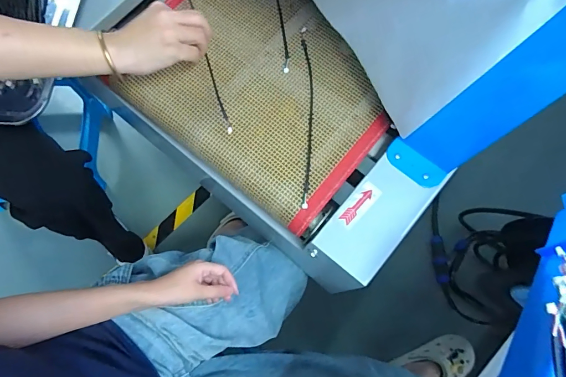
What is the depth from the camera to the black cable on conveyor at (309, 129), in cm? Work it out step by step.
Opposite edges: (305, 27), (306, 209)
Actual size across the line of sight ≈ 25.9 cm
Size in pixels = √((306 − 305)² + (209 − 27)²) = 182 px
Focal length ≈ 370 px
Distance from the camera = focal length × actual size ÷ size in pixels = 370 × 25.9 ÷ 182 = 52.7 cm
